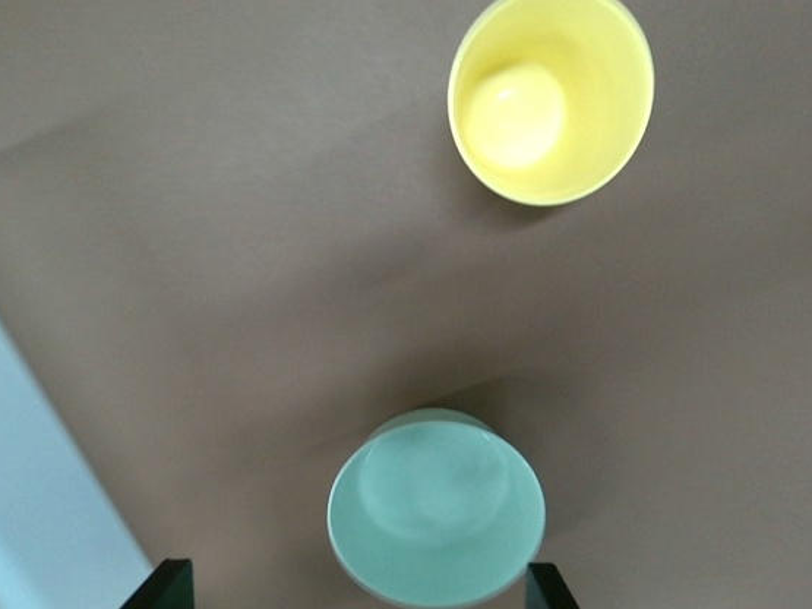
[request] How far does the camera sit from the yellow cup @ (550, 81)?
[reply] 27.7 cm
[request] In order to align with the yellow cup @ (550, 81), should the arm translate left or right?
[reply] right
[request] Where does the yellow cup @ (550, 81) lie vertically with respect to the gripper's line of approach, according to the wrist camera?
[reply] up 18.8 cm
